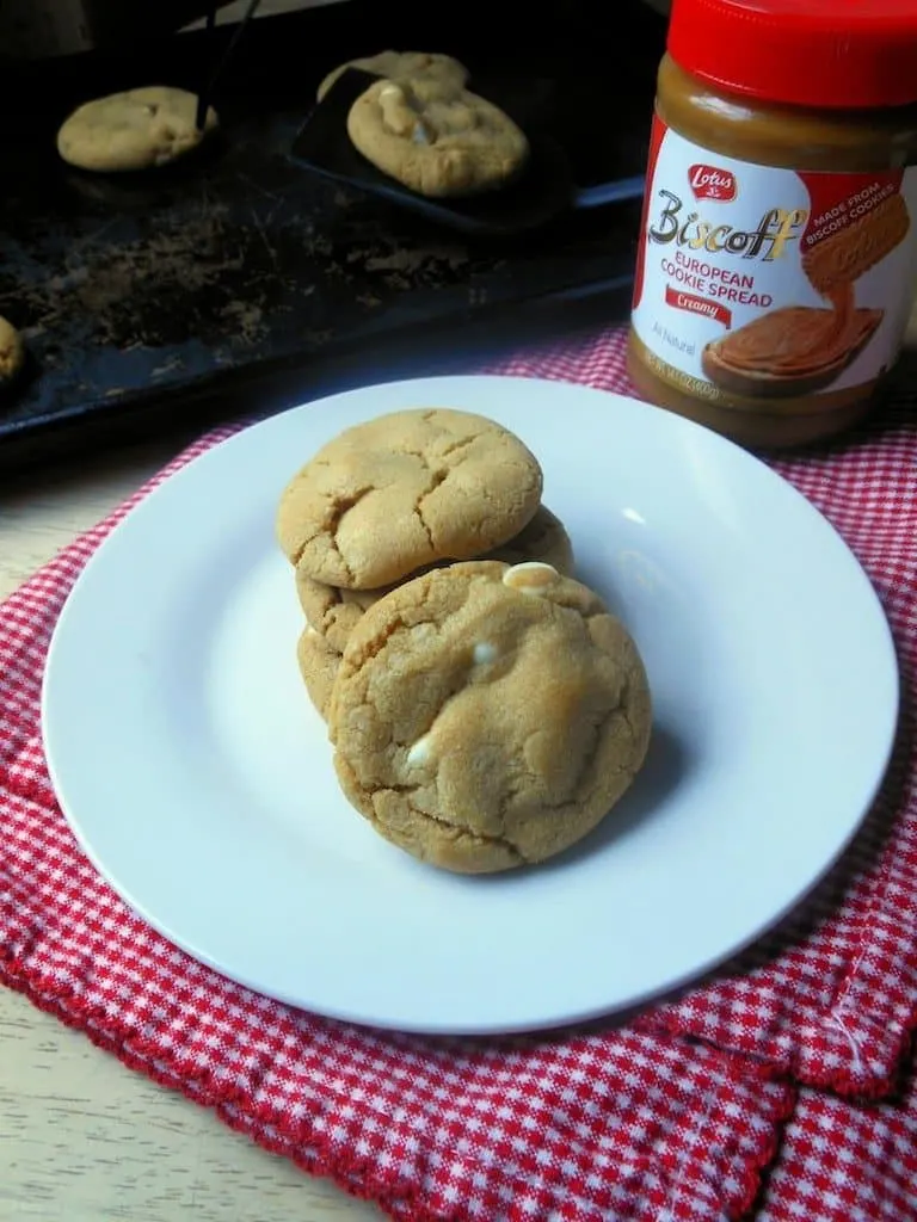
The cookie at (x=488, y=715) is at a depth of 14.6 inches.
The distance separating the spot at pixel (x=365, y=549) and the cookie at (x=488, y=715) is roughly 2.1 inches.
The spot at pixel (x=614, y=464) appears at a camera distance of 18.7 inches.
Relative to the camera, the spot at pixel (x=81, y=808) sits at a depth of 15.2 inches.
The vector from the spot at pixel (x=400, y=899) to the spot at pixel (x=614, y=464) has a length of 6.2 inches.
